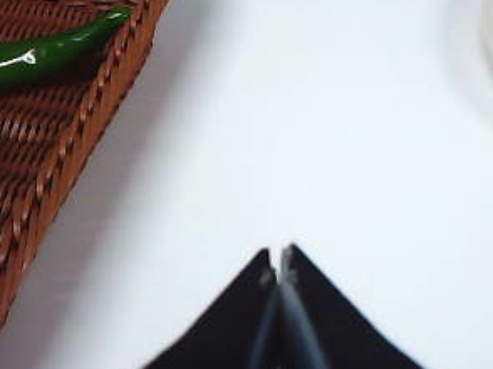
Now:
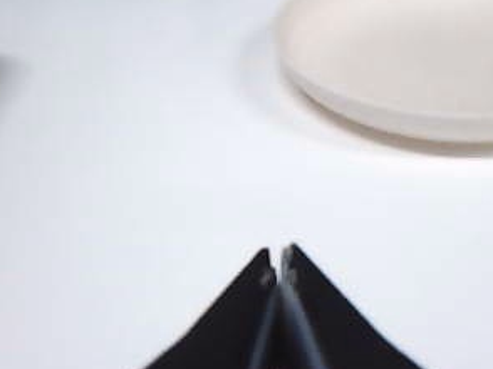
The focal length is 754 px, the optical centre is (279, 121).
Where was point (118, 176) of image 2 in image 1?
[331, 152]
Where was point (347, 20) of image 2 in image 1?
out of view
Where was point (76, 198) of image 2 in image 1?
[296, 171]
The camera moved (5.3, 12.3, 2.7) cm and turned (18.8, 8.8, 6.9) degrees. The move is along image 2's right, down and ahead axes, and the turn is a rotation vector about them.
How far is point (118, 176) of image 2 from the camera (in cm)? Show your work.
In image 1: (331, 152)
Lens distortion: small
Corrected for the turn = (331, 152) rotated by (-18.8, -8.8, -6.9) degrees = (233, 413)
Parallax in y = 413 - 176 = 237 px
Pixels from centre = 413 - 121 = 292 px
Depth = (focal length × move down - pixels from centre × move ahead) / parallax = (754 × 12.3 - 292 × 2.7) / 237 = (9274.2 - 788.4) / 237 = 8485.8 / 237 = 35.8 cm
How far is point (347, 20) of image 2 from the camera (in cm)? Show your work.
In image 1: out of view, so can't triangulate
Depth by eye ≈ 46.8 cm
